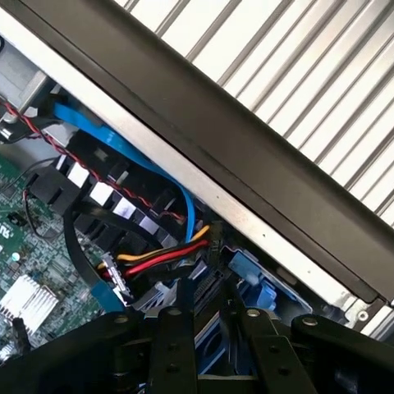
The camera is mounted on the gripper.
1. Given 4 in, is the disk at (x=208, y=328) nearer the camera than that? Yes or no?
No
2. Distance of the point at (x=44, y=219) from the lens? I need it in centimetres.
30.8 cm
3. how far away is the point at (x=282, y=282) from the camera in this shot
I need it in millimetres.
170 mm
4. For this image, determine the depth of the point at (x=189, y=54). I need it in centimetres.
32.3 cm
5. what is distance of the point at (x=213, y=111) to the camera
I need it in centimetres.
15.2 cm
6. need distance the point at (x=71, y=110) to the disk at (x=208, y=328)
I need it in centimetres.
14.0 cm
